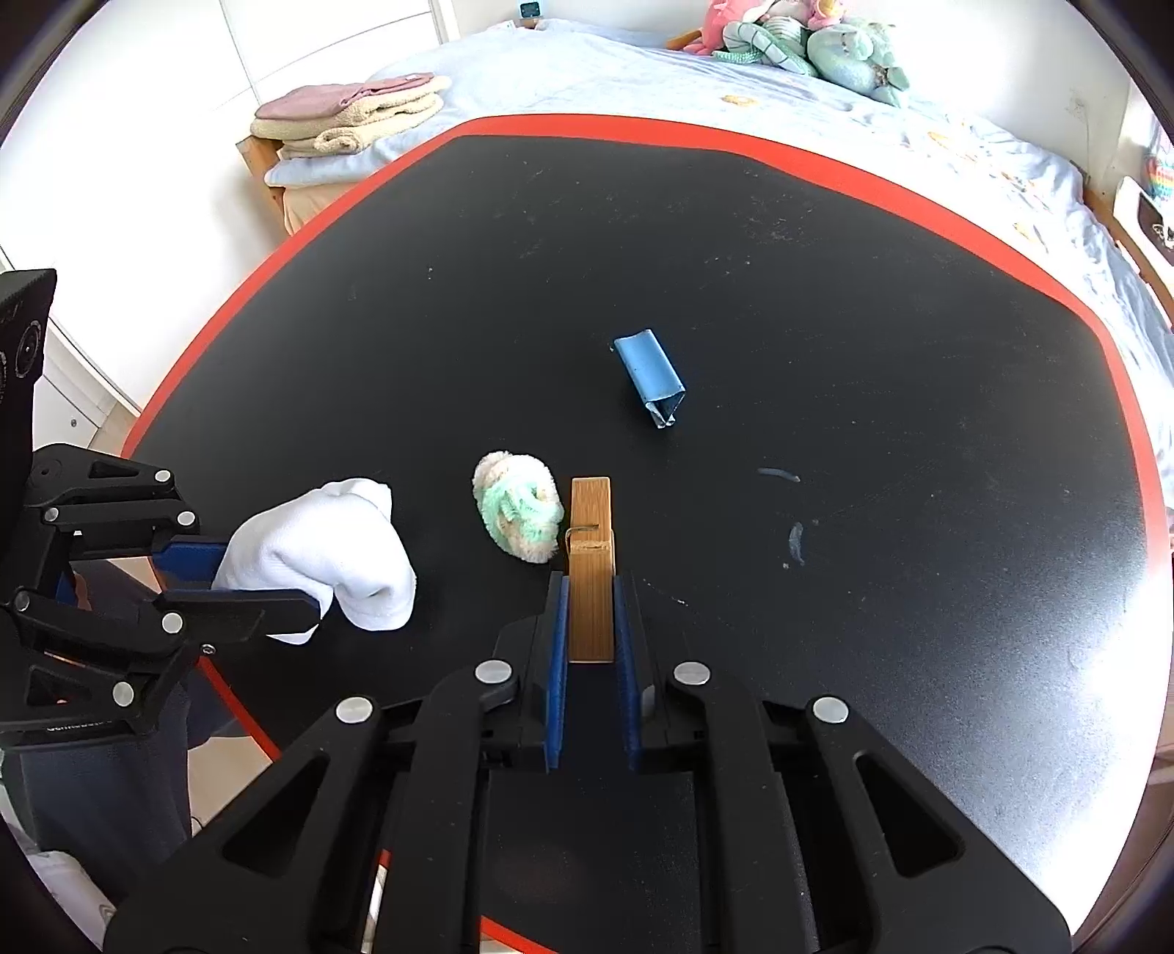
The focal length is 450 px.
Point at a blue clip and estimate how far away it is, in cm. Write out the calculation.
Location: (646, 362)
Endpoints: (631, 336), (674, 413)
Size in pixels = sqrt((674 - 631)^2 + (413 - 336)^2) = 88 px
Actual size: about 3.2 cm
Distance from the camera = focal length * actual size / size in pixels = 450 * 3.2 / 88 = 16.4 cm
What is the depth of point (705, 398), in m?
0.17
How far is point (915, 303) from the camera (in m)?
0.19
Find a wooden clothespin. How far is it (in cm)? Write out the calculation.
Location: (588, 534)
Endpoints: (568, 570), (614, 569)
Size in pixels = sqrt((614 - 568)^2 + (570 - 569)^2) = 46 px
Actual size: about 1.3 cm
Distance from the camera = focal length * actual size / size in pixels = 450 * 1.3 / 46 = 12.7 cm
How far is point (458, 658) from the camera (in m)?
0.13
